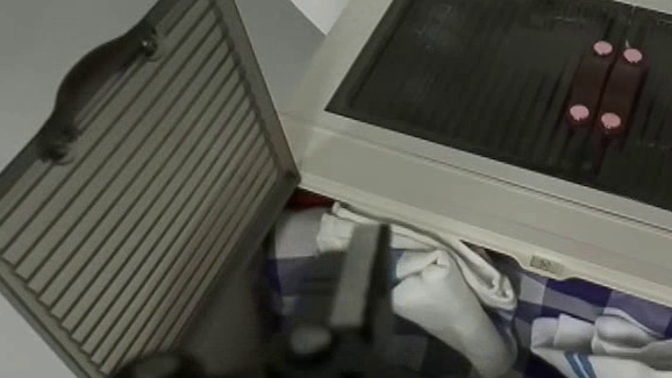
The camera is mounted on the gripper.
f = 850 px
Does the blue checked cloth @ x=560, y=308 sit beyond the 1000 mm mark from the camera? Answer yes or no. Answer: No
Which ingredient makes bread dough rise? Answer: Yeast
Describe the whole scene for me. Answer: The camera looks down at a pale-framed unit with a dark ribbed top, where dark red pieces with pink round ends can be seen. A ribbed panel with a dark handle stands at an angle on the left. Below the unit, white cloths lie on a blue and white checked one, with a dark, blurry gripper in front of them.
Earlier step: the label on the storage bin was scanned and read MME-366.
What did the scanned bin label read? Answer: The bin label read MME-366.
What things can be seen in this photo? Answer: There is a ribbed panel with a dark handle, a pale-framed unit with a dark ribbed top, dark red pieces with pink round ends, white cloths with blue stripes, a blue and white checked cloth, and part of a dark gripper.
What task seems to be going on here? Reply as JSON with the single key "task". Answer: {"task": "handling the cloths in the open space below the pale-framed unit"}
